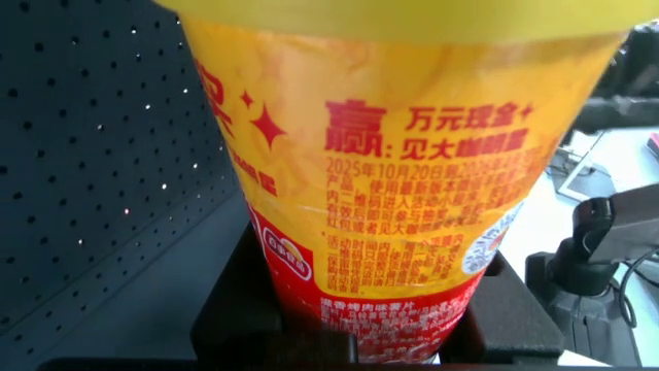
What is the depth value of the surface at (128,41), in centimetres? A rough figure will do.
approx. 28 centimetres
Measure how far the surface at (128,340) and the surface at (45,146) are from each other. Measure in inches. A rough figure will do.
approx. 8 inches
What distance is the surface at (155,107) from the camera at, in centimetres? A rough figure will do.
approx. 33 centimetres
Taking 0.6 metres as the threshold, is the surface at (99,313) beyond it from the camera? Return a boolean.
false
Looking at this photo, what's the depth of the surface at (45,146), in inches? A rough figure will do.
approx. 10 inches
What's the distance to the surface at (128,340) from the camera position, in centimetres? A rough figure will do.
approx. 33 centimetres
